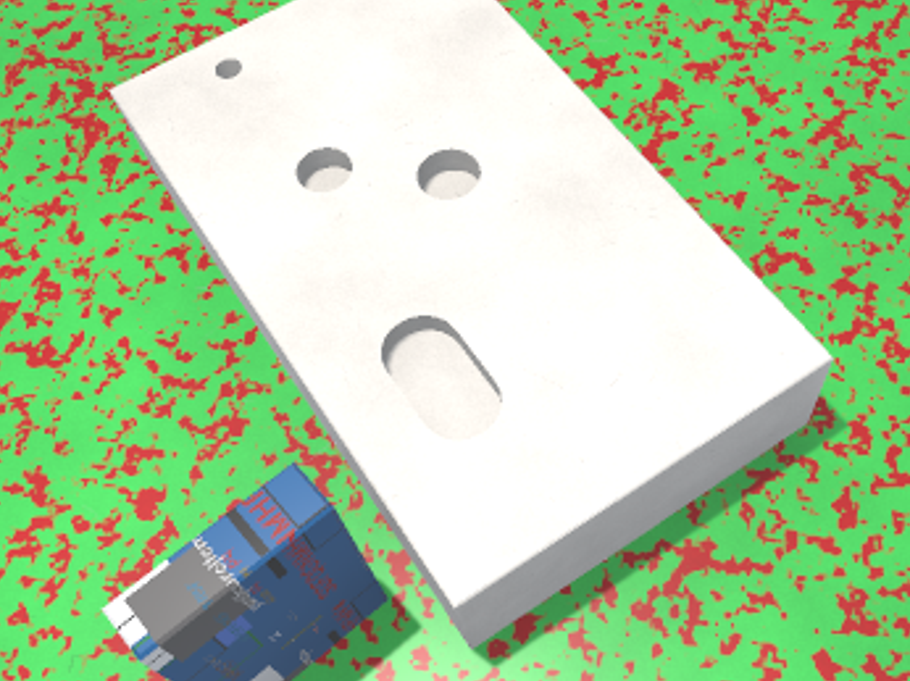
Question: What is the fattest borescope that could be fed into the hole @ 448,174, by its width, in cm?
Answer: 1.6 centimeters.

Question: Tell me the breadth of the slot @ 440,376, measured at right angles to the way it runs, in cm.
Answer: 1.9 centimeters.

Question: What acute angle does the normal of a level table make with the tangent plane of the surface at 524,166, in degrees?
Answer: 90 deg.

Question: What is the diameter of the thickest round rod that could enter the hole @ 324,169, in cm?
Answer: 1.4 centimeters.

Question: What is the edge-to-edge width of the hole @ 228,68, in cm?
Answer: 0.7 centimeters.

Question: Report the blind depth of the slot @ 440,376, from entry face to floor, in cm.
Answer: 0.7 centimeters.

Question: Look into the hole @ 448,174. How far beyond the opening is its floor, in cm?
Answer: 0.8 centimeters.

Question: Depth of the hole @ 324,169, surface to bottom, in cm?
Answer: 0.8 centimeters.

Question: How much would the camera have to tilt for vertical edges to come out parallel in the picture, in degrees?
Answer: 58 deg.

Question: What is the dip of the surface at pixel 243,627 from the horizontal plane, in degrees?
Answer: 90 deg.

